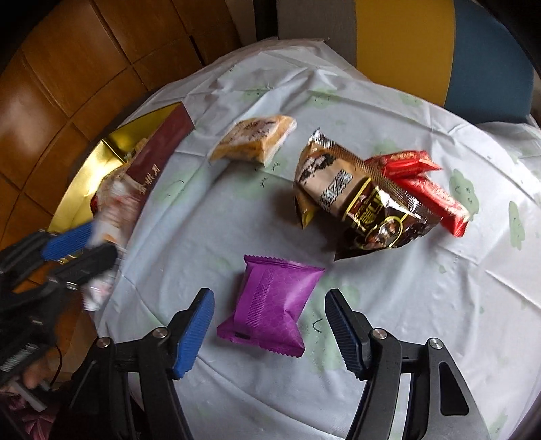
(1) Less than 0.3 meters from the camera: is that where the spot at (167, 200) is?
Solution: yes
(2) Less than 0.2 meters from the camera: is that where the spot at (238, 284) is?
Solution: yes
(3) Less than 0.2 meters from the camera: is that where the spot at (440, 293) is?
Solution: yes
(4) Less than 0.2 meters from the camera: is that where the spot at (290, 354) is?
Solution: yes
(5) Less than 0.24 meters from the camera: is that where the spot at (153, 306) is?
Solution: yes
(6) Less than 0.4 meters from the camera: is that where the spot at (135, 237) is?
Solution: yes
